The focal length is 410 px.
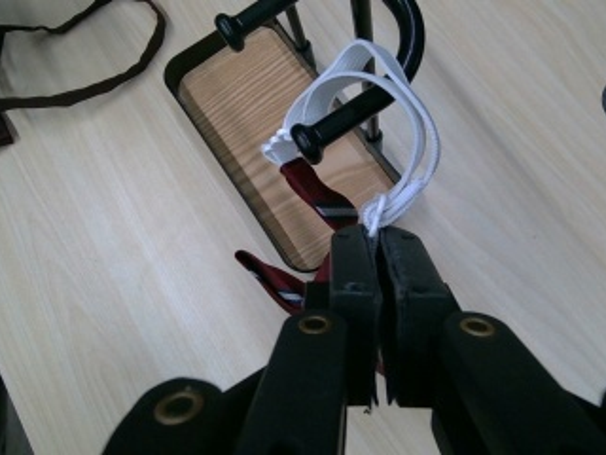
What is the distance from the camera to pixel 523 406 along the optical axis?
2.00 inches

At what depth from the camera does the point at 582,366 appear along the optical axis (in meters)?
0.266

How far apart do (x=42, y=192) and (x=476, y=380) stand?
1.242 feet

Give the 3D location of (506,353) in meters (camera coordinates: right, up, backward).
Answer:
(0.032, -0.020, -0.062)

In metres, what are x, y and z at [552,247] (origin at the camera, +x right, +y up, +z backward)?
(0.179, -0.014, -0.283)

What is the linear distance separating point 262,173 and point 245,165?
0.015 meters

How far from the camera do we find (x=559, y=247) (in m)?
0.282

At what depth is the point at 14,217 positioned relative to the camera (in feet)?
1.139

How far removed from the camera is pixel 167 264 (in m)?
0.321

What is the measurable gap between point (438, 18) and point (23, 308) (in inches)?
15.77

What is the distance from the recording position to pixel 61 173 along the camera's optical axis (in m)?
0.349

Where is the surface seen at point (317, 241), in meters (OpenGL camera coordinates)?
(0.011, -0.010, -0.298)

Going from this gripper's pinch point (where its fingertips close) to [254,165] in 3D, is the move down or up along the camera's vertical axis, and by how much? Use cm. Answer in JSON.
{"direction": "up", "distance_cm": 5.5}

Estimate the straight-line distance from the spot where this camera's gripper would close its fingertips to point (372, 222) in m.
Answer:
0.013

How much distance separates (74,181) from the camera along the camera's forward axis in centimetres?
34.6

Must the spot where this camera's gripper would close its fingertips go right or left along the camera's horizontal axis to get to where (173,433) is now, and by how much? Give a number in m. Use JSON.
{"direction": "left", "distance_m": 0.033}

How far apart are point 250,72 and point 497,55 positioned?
0.196 m

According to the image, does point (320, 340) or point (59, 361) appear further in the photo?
point (59, 361)

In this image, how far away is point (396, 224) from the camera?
0.301m

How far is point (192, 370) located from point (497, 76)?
0.322m

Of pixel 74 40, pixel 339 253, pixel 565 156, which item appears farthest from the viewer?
pixel 74 40

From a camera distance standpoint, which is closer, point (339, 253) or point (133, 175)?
point (339, 253)

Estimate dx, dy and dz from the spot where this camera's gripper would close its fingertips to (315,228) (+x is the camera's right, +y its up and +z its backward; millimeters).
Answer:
(-7, 8, -189)

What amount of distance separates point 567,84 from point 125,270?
1.212 ft

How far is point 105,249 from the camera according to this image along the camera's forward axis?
33.1 centimetres

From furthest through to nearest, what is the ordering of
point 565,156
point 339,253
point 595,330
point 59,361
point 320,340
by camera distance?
point 59,361, point 565,156, point 595,330, point 339,253, point 320,340

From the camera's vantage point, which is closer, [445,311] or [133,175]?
[445,311]
